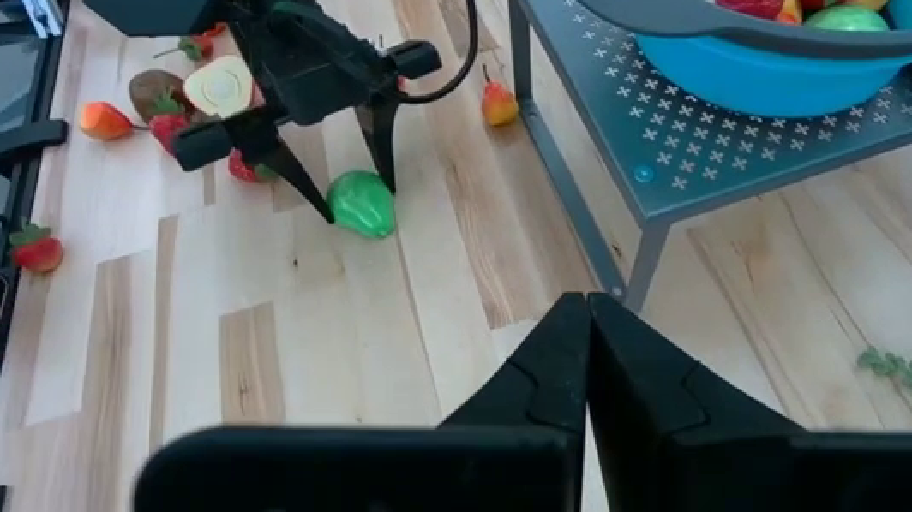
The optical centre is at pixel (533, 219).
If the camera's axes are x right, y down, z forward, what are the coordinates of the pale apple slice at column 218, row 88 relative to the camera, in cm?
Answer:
(-26.6, -11.1, 46.5)
